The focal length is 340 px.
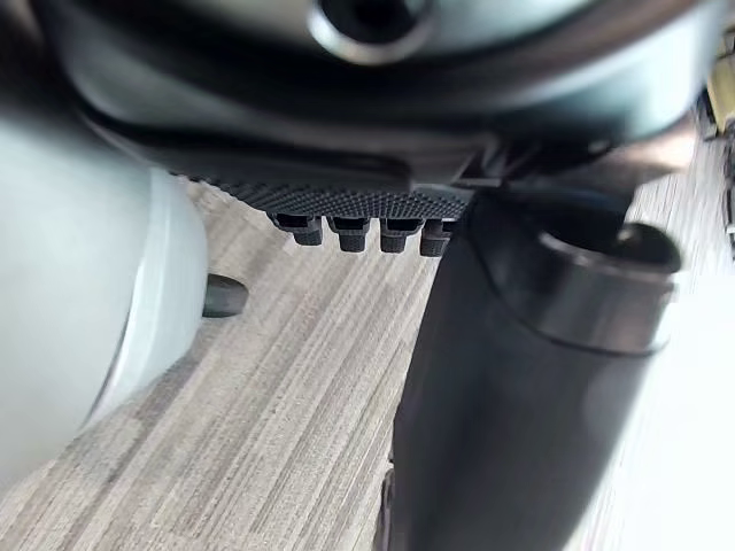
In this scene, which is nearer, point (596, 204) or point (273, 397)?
point (596, 204)

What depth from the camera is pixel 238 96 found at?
0.130 feet

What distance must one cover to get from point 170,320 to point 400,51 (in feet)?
0.59

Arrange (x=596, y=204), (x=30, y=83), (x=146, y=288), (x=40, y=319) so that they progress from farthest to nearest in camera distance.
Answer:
(x=146, y=288) → (x=40, y=319) → (x=30, y=83) → (x=596, y=204)

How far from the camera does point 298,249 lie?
0.61 metres

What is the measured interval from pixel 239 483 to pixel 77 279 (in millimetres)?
570

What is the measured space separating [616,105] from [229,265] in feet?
1.91

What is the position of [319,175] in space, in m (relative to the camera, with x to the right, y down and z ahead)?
(-0.009, -0.017, 0.048)

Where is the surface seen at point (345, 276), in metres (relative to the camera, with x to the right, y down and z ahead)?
(-0.070, -0.035, 0.665)

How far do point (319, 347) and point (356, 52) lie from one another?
624mm

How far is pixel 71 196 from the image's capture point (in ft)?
0.32

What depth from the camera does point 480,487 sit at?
0.05 metres

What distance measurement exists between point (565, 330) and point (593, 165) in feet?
0.07

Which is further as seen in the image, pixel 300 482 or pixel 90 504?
pixel 300 482

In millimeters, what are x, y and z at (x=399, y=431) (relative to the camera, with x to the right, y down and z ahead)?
(4, 27, 68)

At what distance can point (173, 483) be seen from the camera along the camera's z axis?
0.52m

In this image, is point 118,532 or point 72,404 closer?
point 72,404

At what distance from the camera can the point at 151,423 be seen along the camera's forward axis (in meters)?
0.50

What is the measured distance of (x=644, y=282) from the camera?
40 mm

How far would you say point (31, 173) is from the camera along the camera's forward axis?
0.283 ft

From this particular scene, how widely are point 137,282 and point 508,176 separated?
0.15 m

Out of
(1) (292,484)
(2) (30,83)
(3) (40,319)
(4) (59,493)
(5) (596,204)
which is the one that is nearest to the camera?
(5) (596,204)

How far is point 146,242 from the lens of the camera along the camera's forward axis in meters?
0.13
